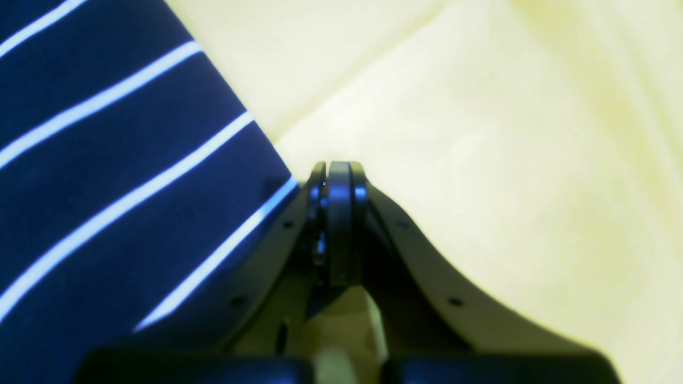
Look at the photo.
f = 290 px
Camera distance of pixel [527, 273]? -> 14.3 cm
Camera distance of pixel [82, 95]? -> 10.3 cm
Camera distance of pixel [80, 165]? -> 10.3 cm
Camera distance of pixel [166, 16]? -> 10.8 cm
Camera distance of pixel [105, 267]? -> 10.7 cm
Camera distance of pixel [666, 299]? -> 15.6 cm
